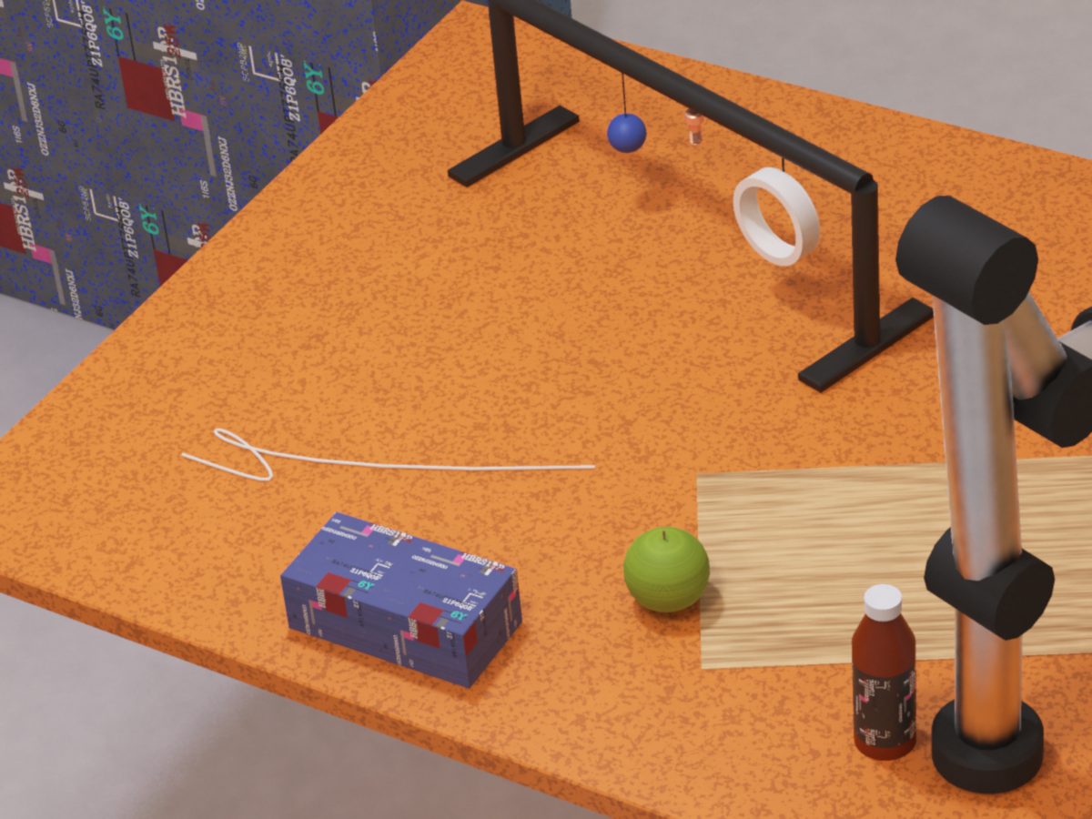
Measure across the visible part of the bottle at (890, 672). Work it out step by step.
Physical size ≈ 5.2 cm
Opposite edges: (852, 672), (915, 672)
Apparent size = 915 − 852 = 63 px
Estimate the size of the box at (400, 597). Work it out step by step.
Physical size ≈ 20.3 cm
Opposite edges: (292, 561), (511, 635)
Apparent size = √((511 − 292)² + (635 − 561)²) = 231 px
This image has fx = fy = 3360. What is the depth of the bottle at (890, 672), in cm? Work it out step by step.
Distance = focal length × physical size ÷ apparent size = 3360 × 5.2 ÷ 63 = 277.3 cm
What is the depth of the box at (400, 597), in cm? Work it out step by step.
Distance = focal length × physical size ÷ apparent size = 3360 × 20.3 ÷ 231 = 295.3 cm
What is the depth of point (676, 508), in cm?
305.9
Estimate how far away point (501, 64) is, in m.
3.442
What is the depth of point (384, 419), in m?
3.190
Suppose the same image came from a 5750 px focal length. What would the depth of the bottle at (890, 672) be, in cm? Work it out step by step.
Distance = focal length × physical size ÷ apparent size = 5750 × 5.2 ÷ 63 = 474.6 cm
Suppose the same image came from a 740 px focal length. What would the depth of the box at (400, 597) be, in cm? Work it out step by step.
Distance = focal length × physical size ÷ apparent size = 740 × 20.3 ÷ 231 = 65.0 cm
